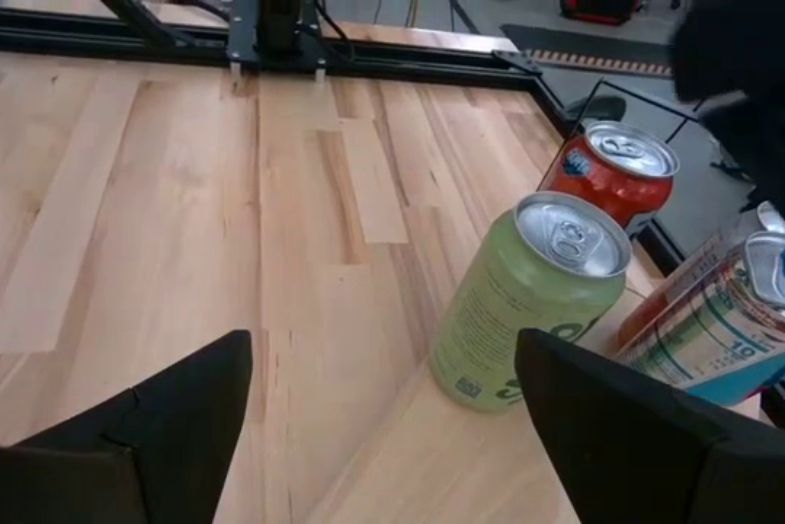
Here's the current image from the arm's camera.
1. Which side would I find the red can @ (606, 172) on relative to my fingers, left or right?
right
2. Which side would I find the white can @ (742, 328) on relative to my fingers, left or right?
right
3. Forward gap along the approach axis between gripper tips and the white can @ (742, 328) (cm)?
8.1 centimeters
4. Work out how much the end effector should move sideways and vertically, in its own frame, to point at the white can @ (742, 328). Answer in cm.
right by 15.8 centimeters; down by 3.9 centimeters
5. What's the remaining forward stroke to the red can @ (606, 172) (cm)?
17.0 centimeters
